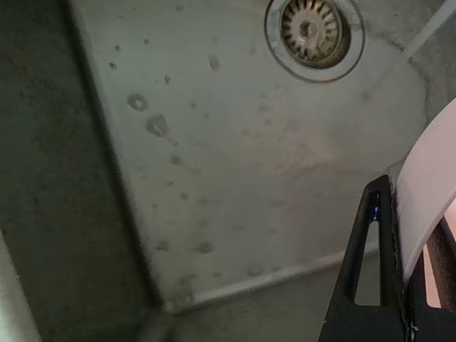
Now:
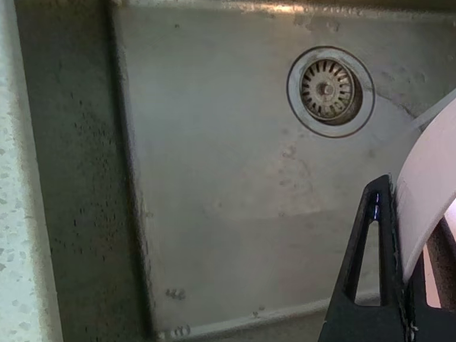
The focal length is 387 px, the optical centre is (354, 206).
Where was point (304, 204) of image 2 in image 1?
[298, 158]
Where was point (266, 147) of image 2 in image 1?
[250, 101]
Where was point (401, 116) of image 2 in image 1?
[394, 52]
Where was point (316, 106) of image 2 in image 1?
[301, 50]
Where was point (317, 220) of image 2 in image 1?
[315, 173]
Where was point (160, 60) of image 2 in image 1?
[121, 15]
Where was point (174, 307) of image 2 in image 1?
[179, 276]
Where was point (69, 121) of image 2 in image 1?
[11, 90]
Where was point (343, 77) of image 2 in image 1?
[328, 13]
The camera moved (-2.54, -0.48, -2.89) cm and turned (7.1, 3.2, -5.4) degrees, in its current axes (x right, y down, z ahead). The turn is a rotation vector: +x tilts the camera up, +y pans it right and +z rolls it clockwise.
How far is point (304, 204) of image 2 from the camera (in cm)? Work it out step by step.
Same point in image 1: (298, 158)
Lens distortion: small
Corrected for the turn = (298, 158) rotated by (-7.1, -3.2, 5.4) degrees = (279, 200)
Parallax in x = 279 - 304 = -25 px
Pixels from centre = 279 - 354 = -75 px
Depth = (focal length * move right - pixels from centre * move ahead) / parallax = (387 * (-2.54) - (-75) * (-2.89)) / (-25) = (-982.98 - 216.75) / (-25) = -1199.73 / (-25) = 48.0 cm
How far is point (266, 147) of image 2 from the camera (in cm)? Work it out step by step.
Same point in image 1: (250, 101)
Lens distortion: small
Corrected for the turn = (250, 101) rotated by (-7.1, -3.2, 5.4) degrees = (238, 140)
Parallax in x = 238 - 266 = -28 px
Pixels from centre = 238 - 354 = -116 px
Depth = (focal length * move right - pixels from centre * move ahead) / parallax = (387 * (-2.54) - (-116) * (-2.89)) / (-28) = (-982.98 - 335.24) / (-28) = -1318.22 / (-28) = 47.1 cm
